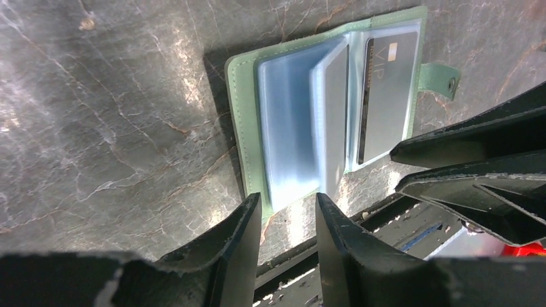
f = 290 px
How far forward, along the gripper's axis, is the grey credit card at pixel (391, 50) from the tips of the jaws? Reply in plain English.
Along the gripper's pointing direction, the grey credit card at pixel (391, 50) lies ahead of the fingertips by 0.09 meters.
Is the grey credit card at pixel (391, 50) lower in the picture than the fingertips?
No.
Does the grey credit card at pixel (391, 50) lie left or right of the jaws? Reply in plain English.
Relative to the gripper, the grey credit card at pixel (391, 50) is on the right.
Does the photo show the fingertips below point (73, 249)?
No.
